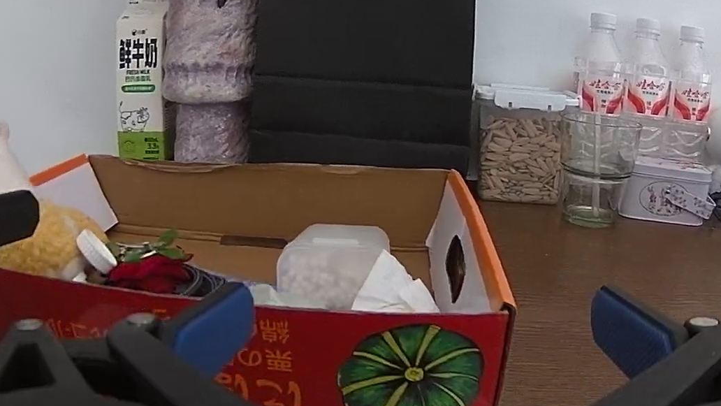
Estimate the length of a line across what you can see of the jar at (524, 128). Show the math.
True span ≈ 13.0 cm
Edges: (519, 202), (528, 87)
Span in the image = √((528 - 519)² + (202 - 87)²) = 115 px
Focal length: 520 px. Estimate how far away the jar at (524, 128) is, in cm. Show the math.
Depth = focal length × true span / span in the image = 520 × 13.0 / 115 = 58.8 cm
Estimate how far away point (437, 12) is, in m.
0.54
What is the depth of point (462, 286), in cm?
28.3
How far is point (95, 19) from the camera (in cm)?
70.8
